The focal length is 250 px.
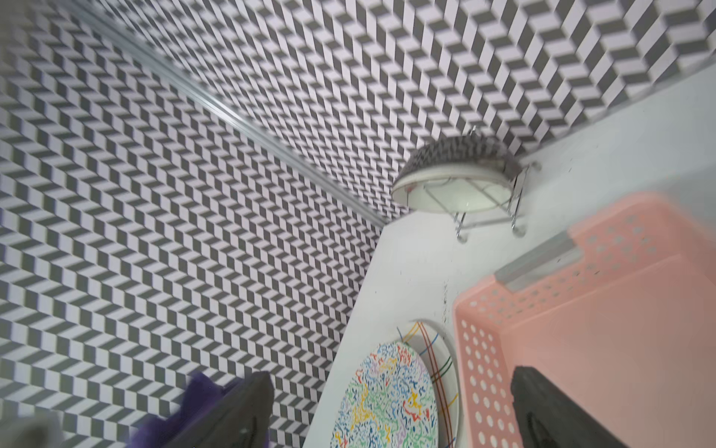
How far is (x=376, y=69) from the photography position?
42.6 centimetres

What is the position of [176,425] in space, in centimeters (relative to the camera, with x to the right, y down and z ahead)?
(-5.3, 4.9, 6.8)

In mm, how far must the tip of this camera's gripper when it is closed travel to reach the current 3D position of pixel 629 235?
253

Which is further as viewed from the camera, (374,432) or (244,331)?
(244,331)

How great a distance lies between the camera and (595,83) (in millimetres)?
336

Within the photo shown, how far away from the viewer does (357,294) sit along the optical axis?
780 millimetres

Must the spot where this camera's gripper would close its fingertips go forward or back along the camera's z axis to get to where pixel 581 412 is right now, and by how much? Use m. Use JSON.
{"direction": "back", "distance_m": 0.030}

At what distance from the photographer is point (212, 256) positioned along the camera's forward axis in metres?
0.604

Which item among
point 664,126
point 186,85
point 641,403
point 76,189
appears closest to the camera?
point 641,403

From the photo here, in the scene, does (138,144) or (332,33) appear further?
(138,144)

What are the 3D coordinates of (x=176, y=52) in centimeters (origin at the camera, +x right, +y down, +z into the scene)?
(-44.2, -37.9, 56.7)

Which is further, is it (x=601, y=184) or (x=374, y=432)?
(x=374, y=432)

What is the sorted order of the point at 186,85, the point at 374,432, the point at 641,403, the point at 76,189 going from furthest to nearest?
the point at 186,85
the point at 76,189
the point at 374,432
the point at 641,403

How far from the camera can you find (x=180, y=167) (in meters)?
0.600

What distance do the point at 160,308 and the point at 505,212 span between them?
70.6 centimetres

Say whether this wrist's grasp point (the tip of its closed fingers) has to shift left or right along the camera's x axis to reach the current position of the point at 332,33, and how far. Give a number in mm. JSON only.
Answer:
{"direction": "left", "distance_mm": 63}

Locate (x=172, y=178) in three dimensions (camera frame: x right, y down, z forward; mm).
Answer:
(-468, -118, 587)

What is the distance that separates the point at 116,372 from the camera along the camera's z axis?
0.484m

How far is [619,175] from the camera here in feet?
0.978

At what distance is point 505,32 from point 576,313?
33.0 centimetres

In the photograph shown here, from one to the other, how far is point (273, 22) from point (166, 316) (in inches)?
23.01

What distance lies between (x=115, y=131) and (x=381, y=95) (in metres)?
0.587

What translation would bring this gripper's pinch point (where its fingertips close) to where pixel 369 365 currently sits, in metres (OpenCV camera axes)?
(-0.004, 0.196, 0.401)

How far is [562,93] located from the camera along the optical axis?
359 mm

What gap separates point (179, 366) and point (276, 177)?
476 mm

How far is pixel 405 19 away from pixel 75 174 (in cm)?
68.2

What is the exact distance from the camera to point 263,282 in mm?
655
